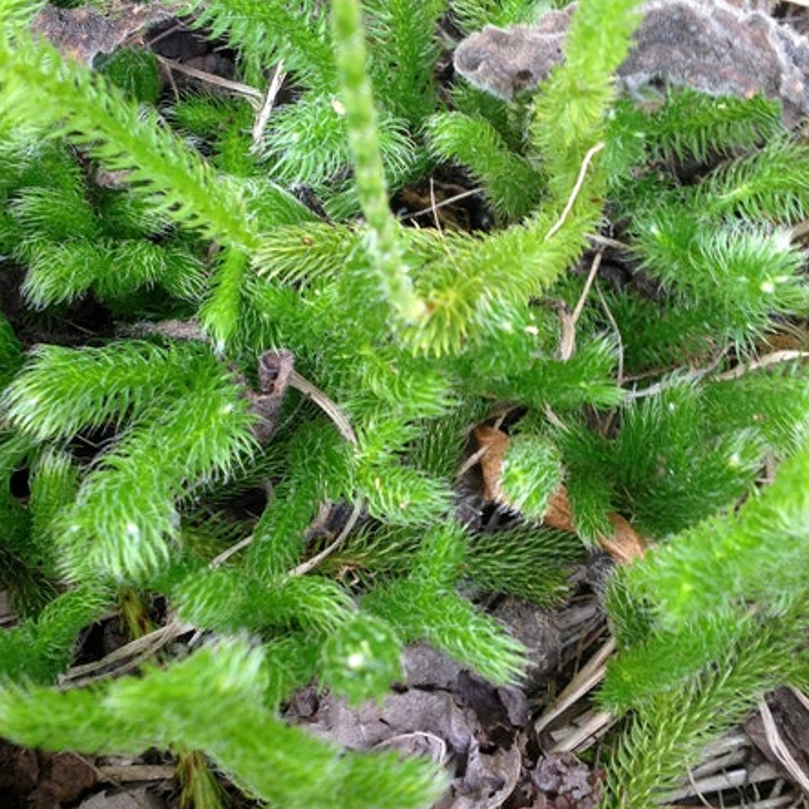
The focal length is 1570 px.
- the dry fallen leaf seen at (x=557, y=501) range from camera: 0.291m
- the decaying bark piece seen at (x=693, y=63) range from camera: 0.291m
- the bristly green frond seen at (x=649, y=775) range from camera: 0.276m
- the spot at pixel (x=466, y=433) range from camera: 0.295m
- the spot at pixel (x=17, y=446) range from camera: 0.290m
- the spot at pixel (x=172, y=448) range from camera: 0.269m
